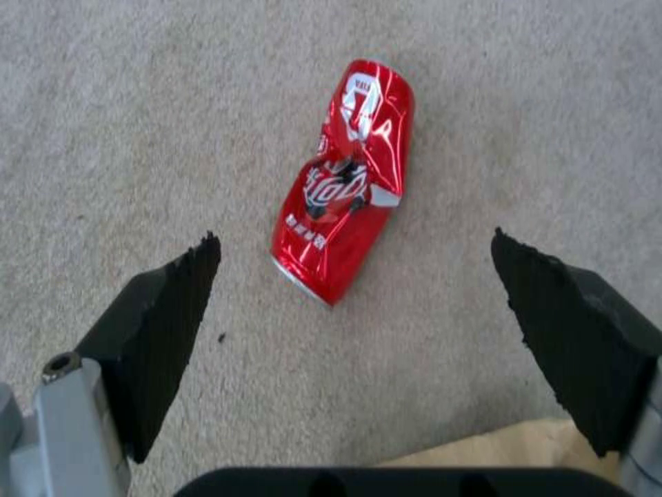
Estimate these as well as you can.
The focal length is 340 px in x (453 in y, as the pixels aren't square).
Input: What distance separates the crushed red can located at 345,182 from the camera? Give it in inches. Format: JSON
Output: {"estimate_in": 8.5}
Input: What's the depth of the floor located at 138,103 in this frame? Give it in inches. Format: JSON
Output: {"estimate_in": 11.9}
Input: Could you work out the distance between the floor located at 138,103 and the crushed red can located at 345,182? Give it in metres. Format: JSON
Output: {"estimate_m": 0.213}
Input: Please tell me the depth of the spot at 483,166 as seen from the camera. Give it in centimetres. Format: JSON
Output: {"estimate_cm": 24.8}
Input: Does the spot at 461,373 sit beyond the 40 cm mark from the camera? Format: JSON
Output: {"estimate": false}
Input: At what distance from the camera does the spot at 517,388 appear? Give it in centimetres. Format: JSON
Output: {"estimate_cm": 20.7}
